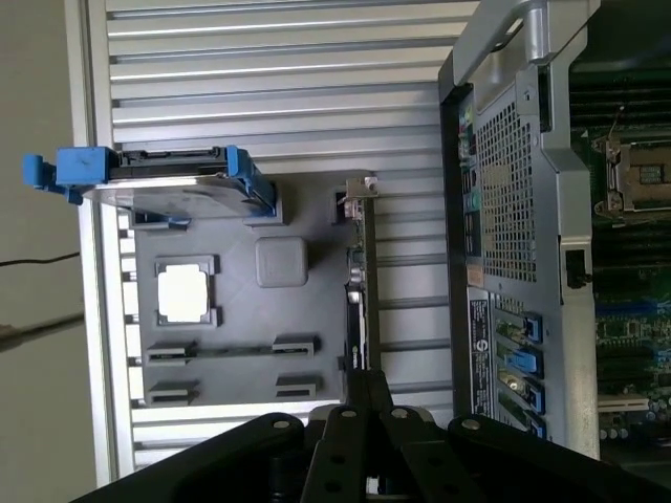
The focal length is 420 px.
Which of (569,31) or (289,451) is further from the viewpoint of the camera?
(569,31)

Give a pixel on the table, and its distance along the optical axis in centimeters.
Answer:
(274,63), 37.8 centimeters

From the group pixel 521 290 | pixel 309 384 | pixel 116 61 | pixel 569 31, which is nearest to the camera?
pixel 569 31

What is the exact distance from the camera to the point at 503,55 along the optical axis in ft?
0.897

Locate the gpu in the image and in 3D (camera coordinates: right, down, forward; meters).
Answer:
[356, 284], at (0.015, 0.021, 0.308)

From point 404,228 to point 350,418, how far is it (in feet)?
0.942

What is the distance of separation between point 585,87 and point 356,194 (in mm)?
251

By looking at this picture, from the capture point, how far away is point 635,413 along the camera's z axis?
35.7 centimetres

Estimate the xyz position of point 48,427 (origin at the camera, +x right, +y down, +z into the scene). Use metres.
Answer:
(-0.844, 0.503, 1.203)

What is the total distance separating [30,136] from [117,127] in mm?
1120

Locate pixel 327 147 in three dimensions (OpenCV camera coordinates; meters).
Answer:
(-0.008, -0.099, 0.379)

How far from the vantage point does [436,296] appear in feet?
1.250

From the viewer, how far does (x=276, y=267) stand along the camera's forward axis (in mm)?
236

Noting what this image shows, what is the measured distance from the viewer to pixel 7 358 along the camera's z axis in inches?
47.31

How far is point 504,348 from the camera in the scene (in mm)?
332

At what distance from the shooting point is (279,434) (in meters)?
0.099

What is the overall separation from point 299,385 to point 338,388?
0.041 metres

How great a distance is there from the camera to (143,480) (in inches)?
3.17

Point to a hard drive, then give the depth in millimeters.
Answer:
(169, 193), 251 millimeters

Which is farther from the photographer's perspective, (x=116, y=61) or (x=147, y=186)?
(x=116, y=61)

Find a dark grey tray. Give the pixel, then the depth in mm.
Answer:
[316,304], 375 mm

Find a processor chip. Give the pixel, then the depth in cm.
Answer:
(186,290), 35.9 cm
